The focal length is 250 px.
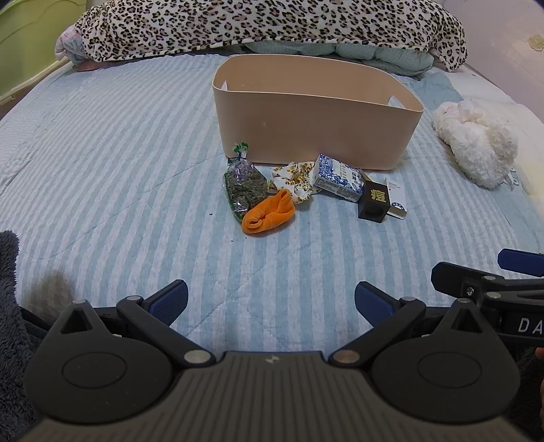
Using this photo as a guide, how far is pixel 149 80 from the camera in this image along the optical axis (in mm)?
542

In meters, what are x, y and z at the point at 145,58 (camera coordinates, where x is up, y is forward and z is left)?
(0.563, 0.657, 0.442)

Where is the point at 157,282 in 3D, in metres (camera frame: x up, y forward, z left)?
(-0.062, 0.238, 0.120)

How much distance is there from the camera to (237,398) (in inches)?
1.80

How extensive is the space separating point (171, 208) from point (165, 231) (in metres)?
0.03

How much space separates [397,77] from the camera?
685 millimetres

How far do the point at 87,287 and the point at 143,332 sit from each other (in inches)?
8.97

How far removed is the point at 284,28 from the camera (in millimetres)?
614

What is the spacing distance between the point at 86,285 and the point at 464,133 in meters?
0.62

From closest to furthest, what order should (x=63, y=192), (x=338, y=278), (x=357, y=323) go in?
(x=357, y=323)
(x=338, y=278)
(x=63, y=192)

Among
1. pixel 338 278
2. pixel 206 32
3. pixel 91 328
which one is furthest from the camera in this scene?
pixel 206 32

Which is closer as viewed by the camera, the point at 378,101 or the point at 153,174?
the point at 153,174

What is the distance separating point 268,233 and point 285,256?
33mm

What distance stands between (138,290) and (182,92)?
0.45m

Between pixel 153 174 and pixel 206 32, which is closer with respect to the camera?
pixel 153 174

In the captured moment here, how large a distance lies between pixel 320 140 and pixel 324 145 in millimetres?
11

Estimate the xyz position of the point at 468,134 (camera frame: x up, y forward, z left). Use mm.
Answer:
(159, 342, -355)

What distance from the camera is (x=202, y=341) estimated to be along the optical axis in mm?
209

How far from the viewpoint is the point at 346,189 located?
0.31m

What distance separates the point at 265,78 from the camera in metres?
0.41

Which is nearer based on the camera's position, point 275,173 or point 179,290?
point 179,290

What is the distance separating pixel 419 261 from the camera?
27.7cm

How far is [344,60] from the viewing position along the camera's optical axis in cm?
76.6
